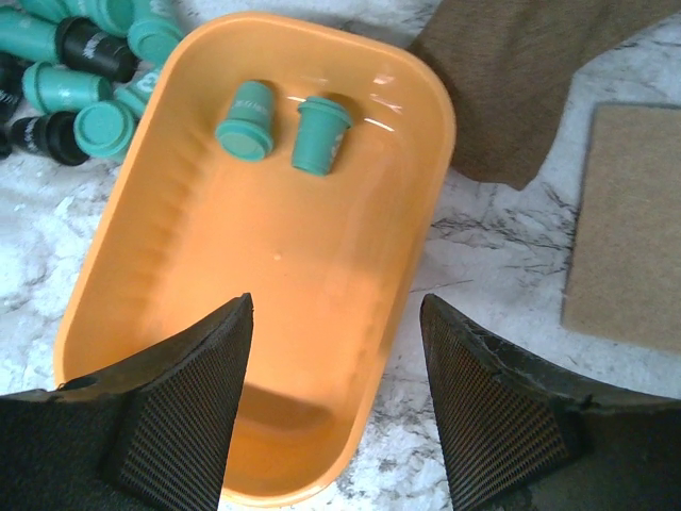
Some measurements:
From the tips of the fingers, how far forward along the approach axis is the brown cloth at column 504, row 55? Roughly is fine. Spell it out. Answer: thirteen centimetres
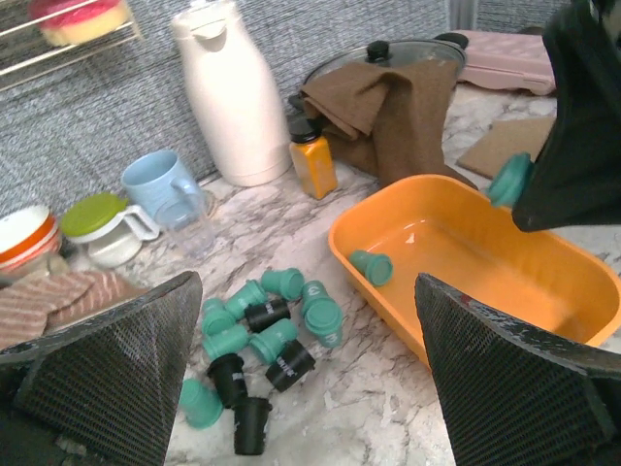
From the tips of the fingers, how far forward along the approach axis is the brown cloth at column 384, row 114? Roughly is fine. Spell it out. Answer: thirty-four centimetres
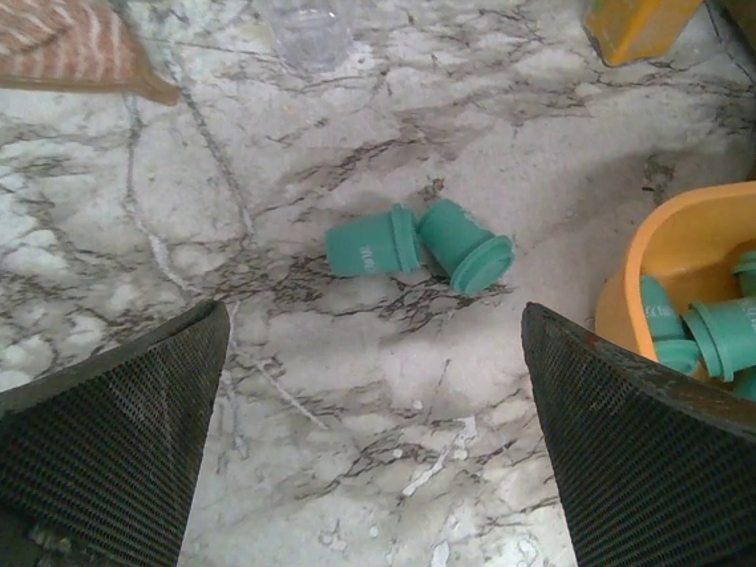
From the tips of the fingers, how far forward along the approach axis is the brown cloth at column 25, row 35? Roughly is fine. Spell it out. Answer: twenty centimetres
